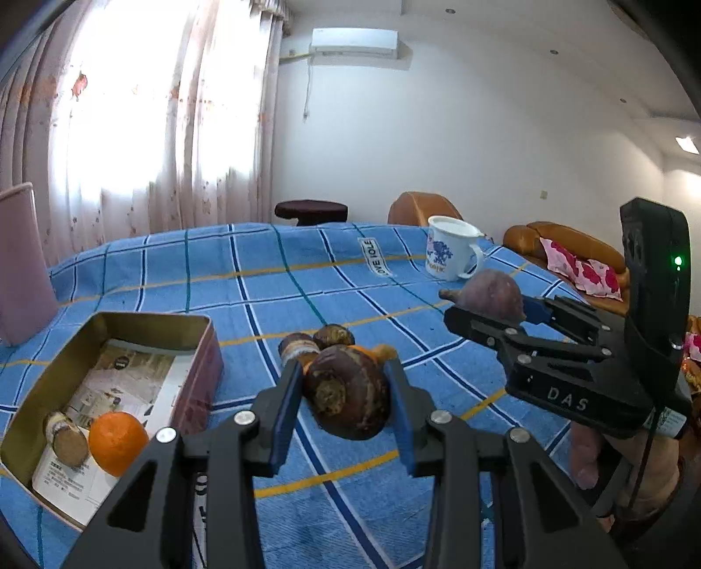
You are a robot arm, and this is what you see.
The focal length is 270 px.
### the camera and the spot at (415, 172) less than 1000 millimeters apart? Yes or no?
No

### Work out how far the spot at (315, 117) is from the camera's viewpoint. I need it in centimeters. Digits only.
210.8

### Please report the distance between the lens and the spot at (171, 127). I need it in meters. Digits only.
0.922

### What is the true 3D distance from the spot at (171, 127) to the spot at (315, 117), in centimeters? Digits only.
158.9

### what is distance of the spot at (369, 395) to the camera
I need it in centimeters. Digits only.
9.9

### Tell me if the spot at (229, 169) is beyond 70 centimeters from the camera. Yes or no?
Yes

